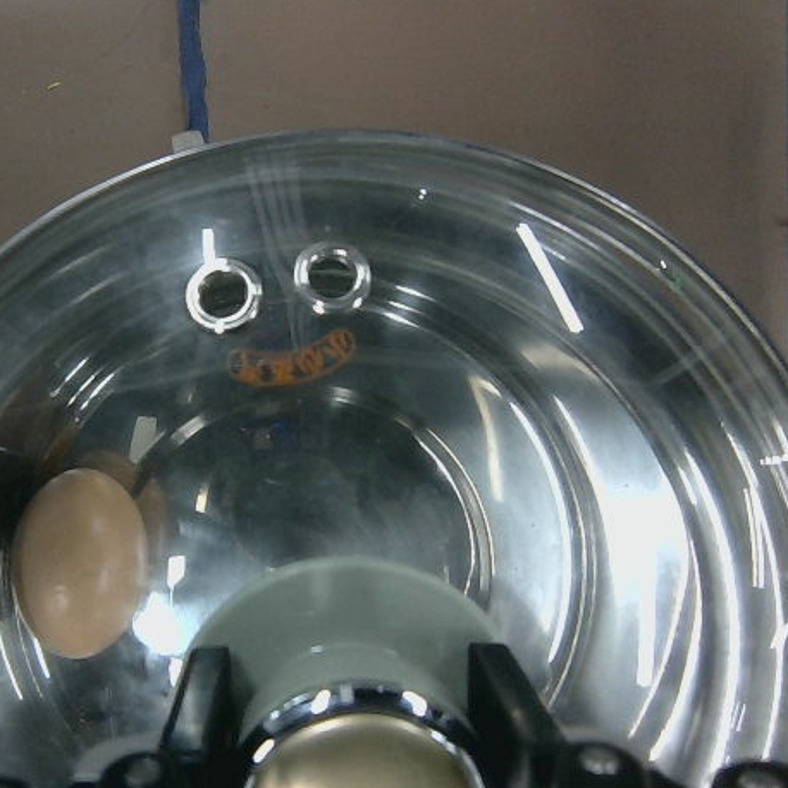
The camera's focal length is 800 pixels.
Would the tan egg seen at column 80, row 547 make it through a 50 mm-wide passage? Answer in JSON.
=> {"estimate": true}
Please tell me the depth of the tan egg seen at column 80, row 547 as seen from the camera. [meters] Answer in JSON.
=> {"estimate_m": 0.240}
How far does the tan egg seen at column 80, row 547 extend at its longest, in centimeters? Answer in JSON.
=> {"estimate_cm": 5.8}
